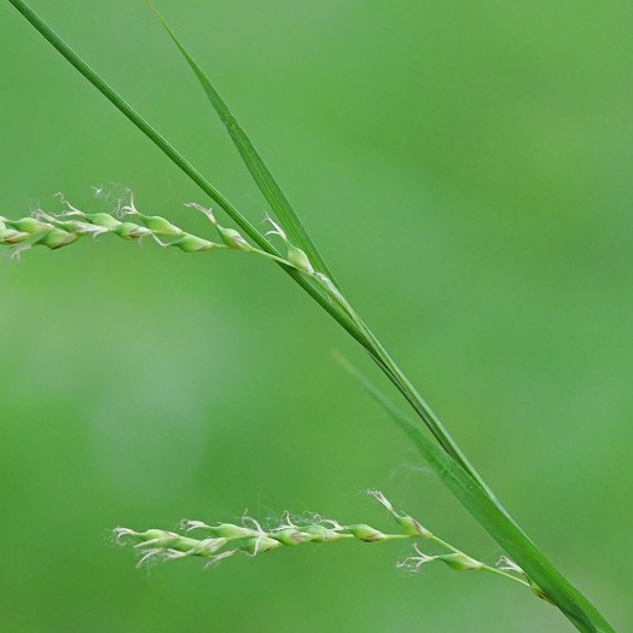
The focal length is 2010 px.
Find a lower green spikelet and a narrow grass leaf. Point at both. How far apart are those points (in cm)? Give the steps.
Lower green spikelet: at (306, 533), depth ≈ 21.5 cm
Narrow grass leaf: at (253, 158), depth ≈ 24.3 cm
Offset in the image plane ≈ 4.1 cm
Depth offset = 24.3 - 21.5 = 2.8 cm
Distance = √(offset in the image plane² + depth offset²) = √(4.1² + 2.8²) = 5.0 cm
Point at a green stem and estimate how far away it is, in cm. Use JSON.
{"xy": [213, 195], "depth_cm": 23.0}
